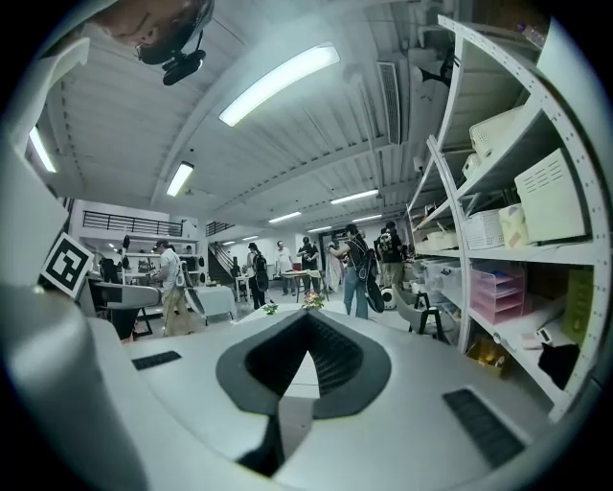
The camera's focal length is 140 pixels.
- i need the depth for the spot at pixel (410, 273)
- Approximately 3.09m.
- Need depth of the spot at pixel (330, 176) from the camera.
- Roughly 3.18m from the viewpoint.
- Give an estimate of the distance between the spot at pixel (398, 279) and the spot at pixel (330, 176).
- Close to 2.78m.
